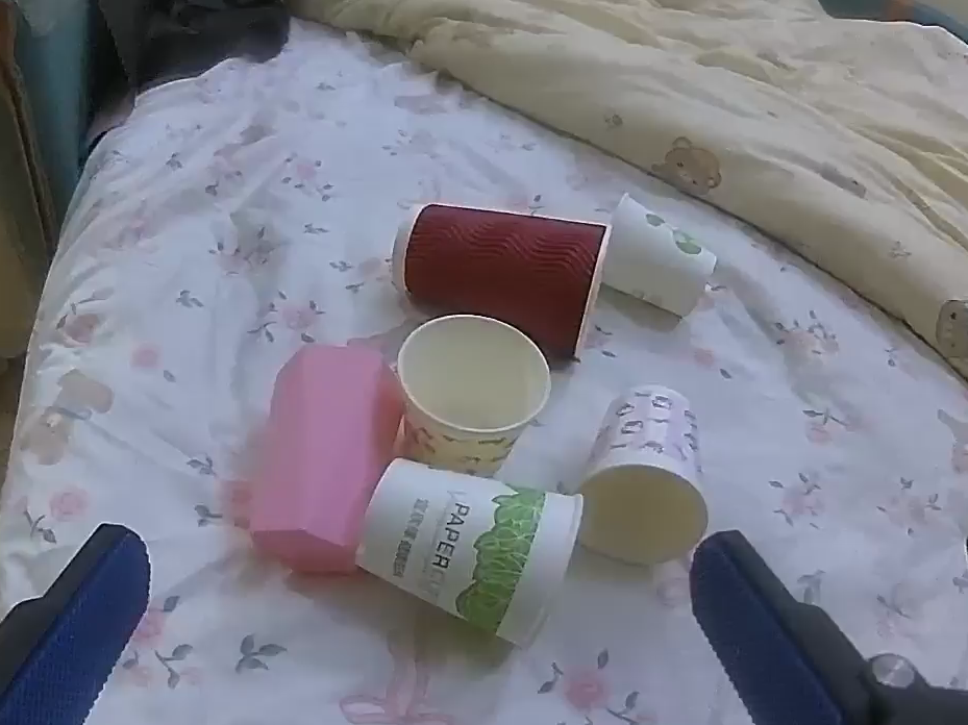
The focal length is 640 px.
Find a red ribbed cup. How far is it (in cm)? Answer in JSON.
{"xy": [503, 276], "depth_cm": 37.7}
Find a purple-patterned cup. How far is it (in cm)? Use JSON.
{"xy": [646, 479], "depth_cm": 27.1}
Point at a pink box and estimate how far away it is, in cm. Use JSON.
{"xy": [323, 458], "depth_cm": 27.3}
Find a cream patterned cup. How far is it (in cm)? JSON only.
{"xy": [472, 396], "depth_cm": 28.8}
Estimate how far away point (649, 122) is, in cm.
54.8
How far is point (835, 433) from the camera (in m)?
0.37
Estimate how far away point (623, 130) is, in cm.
56.6
